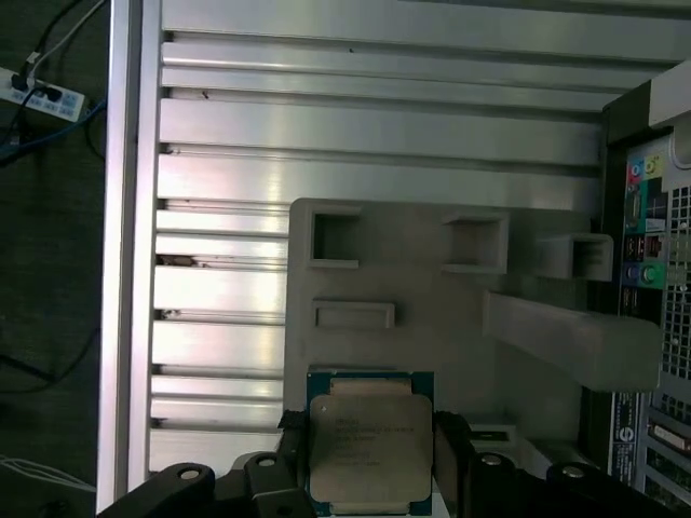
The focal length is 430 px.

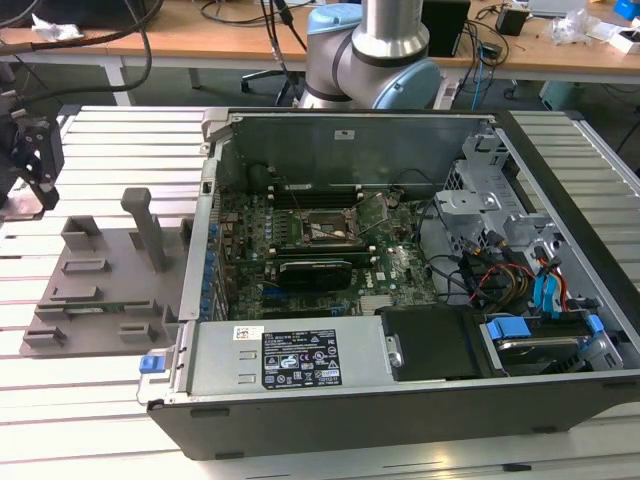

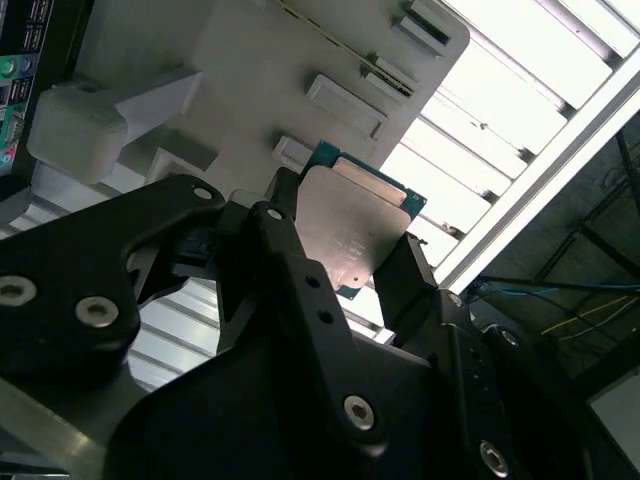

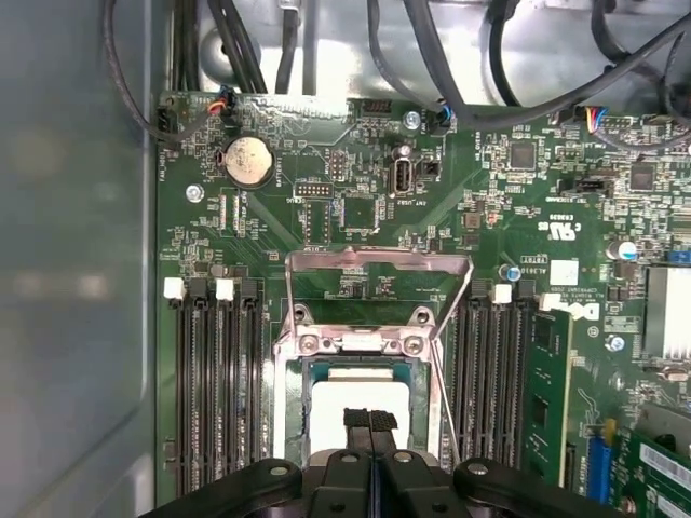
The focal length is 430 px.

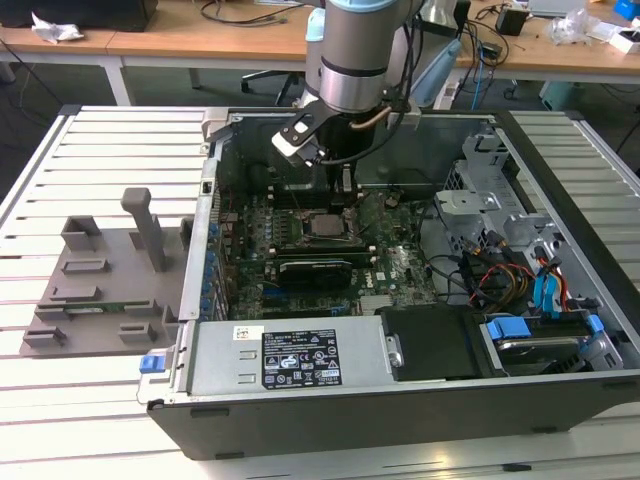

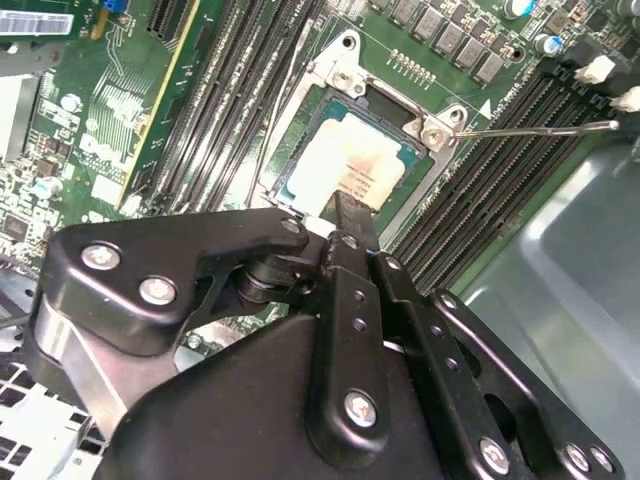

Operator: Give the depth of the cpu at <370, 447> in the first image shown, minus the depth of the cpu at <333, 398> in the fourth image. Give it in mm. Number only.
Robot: -45
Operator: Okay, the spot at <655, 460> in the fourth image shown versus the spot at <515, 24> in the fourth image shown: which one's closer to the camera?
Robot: spot at <655, 460> in the fourth image shown
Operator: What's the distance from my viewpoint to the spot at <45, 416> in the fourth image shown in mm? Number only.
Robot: 118
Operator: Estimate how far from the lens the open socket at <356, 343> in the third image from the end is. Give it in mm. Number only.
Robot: 190
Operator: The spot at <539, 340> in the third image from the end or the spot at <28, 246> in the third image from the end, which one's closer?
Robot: spot at <28, 246> in the third image from the end
